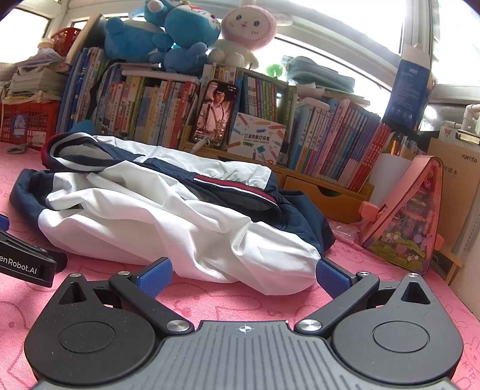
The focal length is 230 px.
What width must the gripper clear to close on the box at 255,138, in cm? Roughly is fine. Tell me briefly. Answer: The width across the box at 255,138 works out to 11cm.
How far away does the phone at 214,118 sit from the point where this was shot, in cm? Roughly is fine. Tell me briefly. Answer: The distance between the lens and the phone at 214,118 is 50cm.
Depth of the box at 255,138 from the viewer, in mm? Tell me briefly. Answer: From the viewpoint of this photo, the box at 255,138 is 481mm away.
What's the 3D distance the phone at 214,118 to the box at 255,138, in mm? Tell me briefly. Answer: The direct distance between the phone at 214,118 and the box at 255,138 works out to 112mm.
